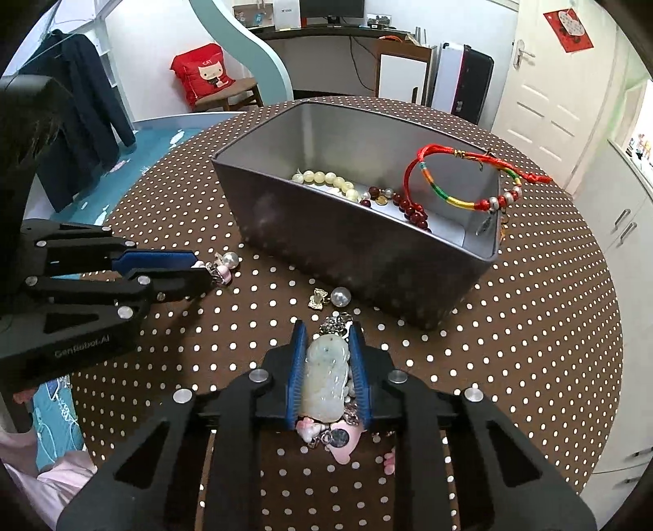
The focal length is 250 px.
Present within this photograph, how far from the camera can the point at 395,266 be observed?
108 mm

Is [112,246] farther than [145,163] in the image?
No

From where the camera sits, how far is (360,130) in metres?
0.16

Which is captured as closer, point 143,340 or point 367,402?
point 367,402

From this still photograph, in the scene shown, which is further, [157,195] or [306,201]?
[157,195]

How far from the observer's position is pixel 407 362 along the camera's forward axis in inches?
4.90

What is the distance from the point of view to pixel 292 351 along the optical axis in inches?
3.71

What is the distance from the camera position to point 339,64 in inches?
64.16

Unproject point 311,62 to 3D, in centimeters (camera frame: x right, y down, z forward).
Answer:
(-13.4, -181.1, 169.4)

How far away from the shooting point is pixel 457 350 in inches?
4.94

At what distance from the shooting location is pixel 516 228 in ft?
0.58

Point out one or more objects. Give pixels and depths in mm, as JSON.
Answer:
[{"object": "pale jade pendant", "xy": [327, 380], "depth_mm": 109}, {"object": "grey tin", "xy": [347, 253], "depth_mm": 120}]

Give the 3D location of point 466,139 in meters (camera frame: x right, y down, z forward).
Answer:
(0.185, -0.169, 0.266)

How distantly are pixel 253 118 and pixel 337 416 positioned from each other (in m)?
0.36

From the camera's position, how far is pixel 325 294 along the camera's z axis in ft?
0.48

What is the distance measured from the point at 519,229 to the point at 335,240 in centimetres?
18.1

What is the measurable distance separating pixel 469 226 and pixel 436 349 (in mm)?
88

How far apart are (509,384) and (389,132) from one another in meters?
0.18
